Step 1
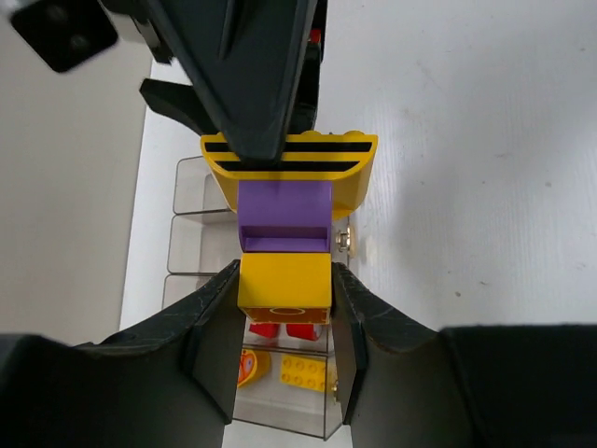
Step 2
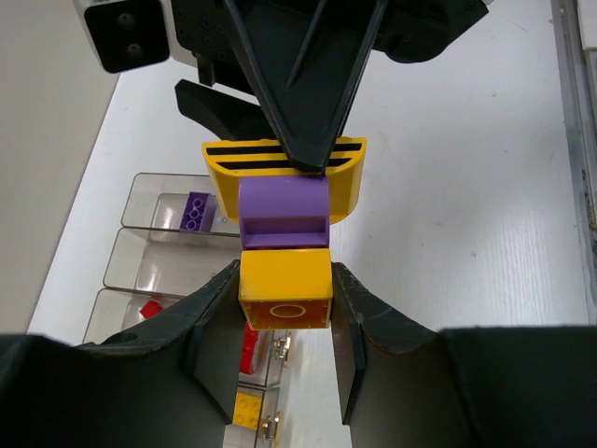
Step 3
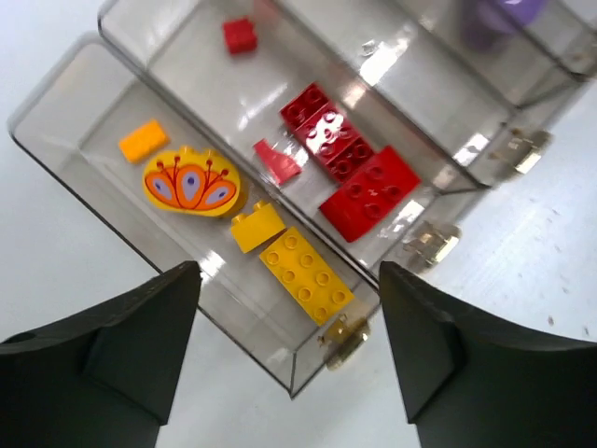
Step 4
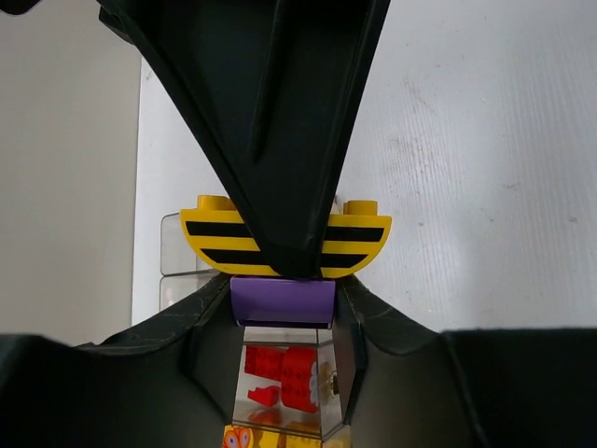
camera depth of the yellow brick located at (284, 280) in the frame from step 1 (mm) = 123
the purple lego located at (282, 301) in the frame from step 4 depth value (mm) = 113
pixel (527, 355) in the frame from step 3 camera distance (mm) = 52
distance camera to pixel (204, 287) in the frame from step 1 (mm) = 112
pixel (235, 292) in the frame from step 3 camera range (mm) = 267
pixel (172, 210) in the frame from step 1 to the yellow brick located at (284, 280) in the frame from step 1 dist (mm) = 491
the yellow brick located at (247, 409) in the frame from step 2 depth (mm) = 398
